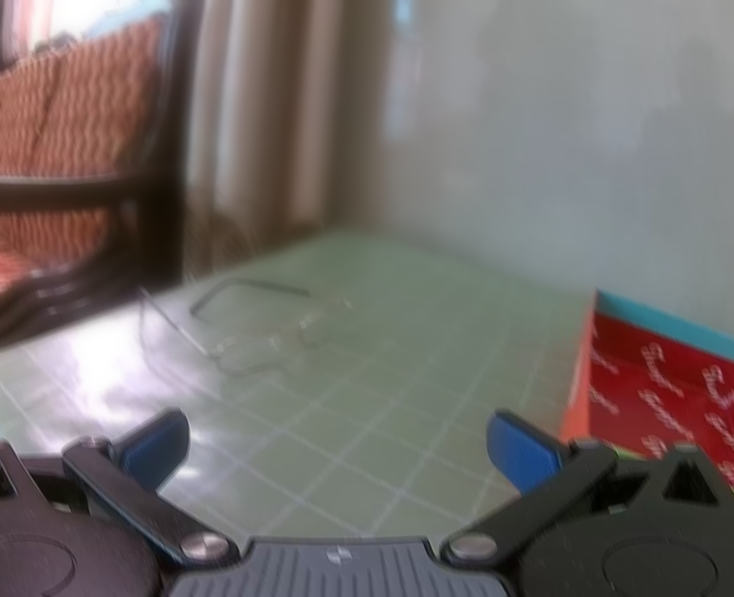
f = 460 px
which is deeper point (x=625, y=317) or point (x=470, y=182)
point (x=470, y=182)
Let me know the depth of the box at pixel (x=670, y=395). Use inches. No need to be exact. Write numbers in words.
thirteen inches
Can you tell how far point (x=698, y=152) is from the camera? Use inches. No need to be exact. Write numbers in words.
seventeen inches
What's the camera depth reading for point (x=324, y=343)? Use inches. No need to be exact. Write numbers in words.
thirteen inches
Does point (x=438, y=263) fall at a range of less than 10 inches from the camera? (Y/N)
N
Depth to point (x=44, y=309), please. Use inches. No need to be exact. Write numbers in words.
twenty-two inches
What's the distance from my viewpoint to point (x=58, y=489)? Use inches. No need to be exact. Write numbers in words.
three inches
